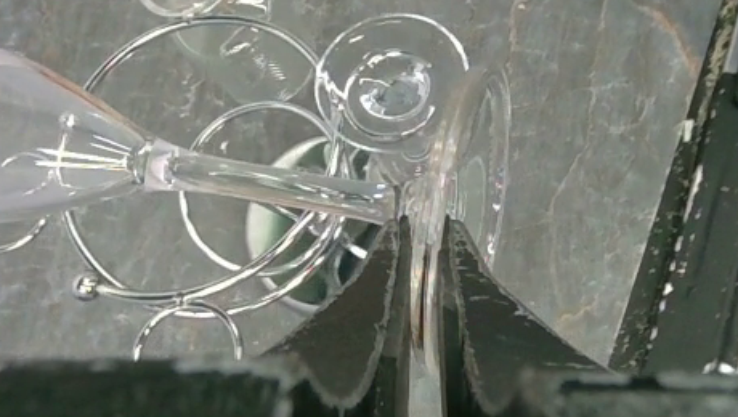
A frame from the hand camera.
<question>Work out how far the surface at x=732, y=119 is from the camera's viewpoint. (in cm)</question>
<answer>It's 49.1 cm away.</answer>
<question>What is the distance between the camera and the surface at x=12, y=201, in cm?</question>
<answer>Depth: 18.7 cm.</answer>
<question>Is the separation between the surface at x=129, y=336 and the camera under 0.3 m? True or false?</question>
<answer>False.</answer>
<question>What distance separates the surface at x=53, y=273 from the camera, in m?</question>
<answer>The surface at x=53, y=273 sits about 0.621 m away.</answer>
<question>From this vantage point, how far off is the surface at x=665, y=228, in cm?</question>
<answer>The camera is 49.2 cm from the surface at x=665, y=228.</answer>
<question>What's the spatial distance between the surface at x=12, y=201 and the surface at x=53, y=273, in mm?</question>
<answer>471 mm or so.</answer>
